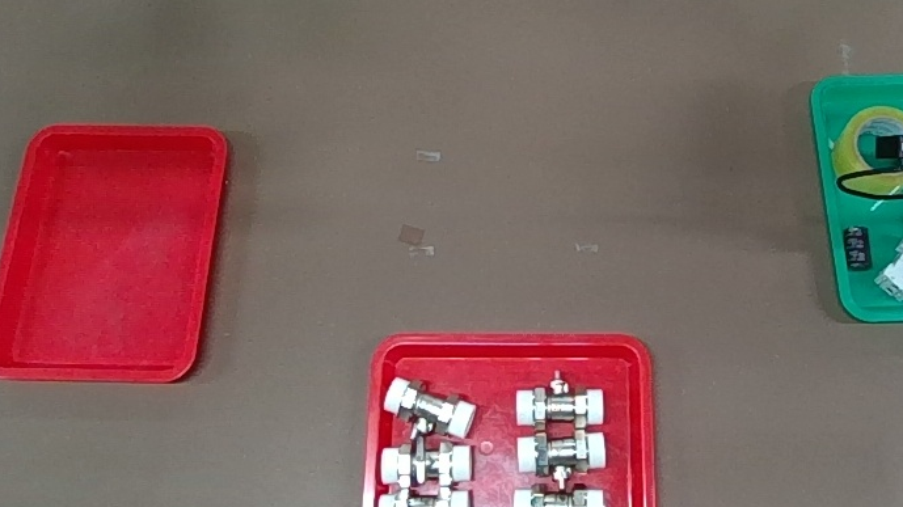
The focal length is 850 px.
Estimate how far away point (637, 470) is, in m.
0.993
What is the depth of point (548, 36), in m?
1.207
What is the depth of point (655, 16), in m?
1.211
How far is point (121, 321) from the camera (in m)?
1.075
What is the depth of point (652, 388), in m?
1.036
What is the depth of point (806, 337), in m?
1.065
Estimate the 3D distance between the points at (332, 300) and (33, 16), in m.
0.619
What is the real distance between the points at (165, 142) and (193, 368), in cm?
30.9
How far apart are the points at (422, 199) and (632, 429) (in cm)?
39.7
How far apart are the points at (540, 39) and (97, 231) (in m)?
0.642
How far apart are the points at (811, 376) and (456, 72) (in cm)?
61.6
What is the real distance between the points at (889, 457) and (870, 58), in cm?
53.7
